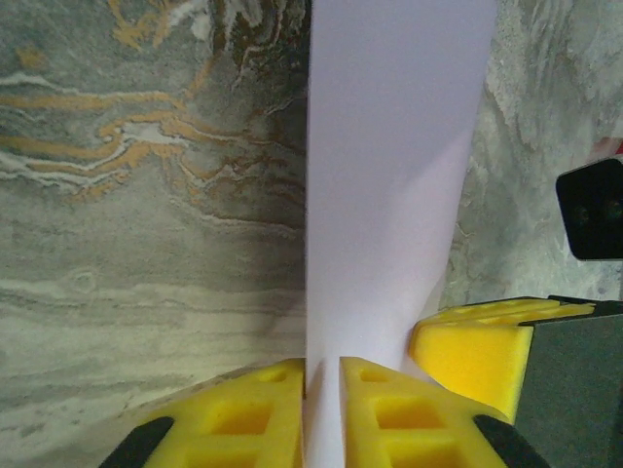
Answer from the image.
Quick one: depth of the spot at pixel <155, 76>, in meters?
About 0.065 m.
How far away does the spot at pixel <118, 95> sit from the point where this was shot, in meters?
About 0.062 m.
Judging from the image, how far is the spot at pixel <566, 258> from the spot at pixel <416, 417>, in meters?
About 0.313 m.
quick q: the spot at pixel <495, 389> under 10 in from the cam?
Yes.
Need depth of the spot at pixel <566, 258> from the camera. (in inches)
About 12.5 in.
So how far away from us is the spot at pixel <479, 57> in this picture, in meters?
About 0.143 m.
